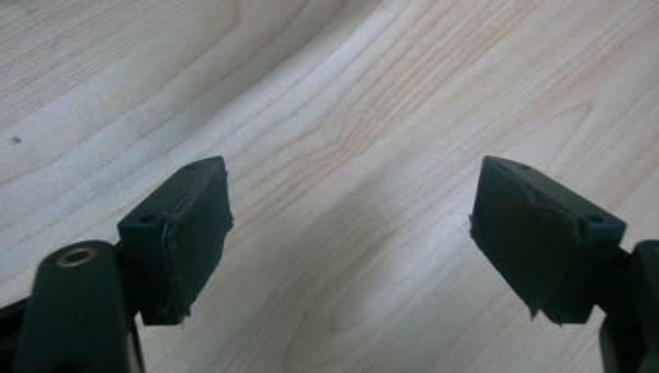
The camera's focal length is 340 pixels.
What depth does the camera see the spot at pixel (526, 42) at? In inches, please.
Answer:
6.1 in.
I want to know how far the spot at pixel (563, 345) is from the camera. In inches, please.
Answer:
5.4 in from the camera.
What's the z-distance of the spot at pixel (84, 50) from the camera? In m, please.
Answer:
0.126 m from the camera.
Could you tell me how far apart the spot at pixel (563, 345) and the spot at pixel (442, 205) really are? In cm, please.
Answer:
Straight line: 7.5 cm.
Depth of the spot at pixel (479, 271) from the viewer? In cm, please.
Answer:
Around 13.6 cm.
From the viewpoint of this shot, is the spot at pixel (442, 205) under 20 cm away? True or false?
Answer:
true
